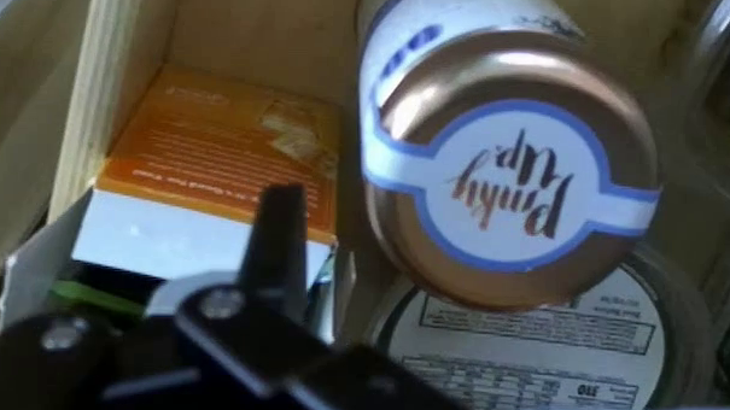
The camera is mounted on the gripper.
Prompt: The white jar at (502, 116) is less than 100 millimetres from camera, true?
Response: no

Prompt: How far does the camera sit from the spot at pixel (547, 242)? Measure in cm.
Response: 19.9 centimetres

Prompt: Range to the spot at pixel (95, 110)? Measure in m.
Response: 0.238 metres

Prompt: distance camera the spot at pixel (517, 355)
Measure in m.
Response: 0.306 metres

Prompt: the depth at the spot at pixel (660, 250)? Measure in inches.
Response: 12.8 inches

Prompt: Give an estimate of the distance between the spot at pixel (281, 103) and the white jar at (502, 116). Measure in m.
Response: 0.146 metres

